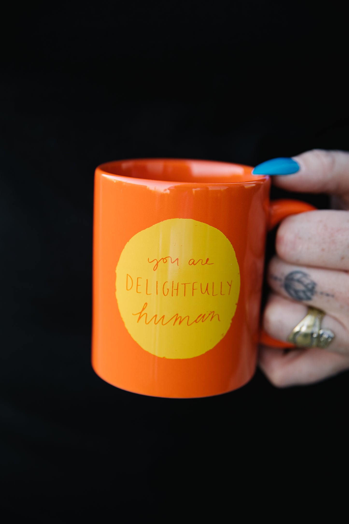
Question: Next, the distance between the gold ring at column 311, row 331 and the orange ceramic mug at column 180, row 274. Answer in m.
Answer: 0.082 metres

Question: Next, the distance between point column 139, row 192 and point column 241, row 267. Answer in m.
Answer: 0.055 metres

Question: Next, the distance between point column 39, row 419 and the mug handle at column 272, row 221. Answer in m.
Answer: 0.168 metres

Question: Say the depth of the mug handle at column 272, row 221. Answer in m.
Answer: 0.298 metres

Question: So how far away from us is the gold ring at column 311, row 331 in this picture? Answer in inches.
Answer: 11.9 inches

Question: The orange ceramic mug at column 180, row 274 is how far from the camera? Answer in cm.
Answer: 25.8 centimetres

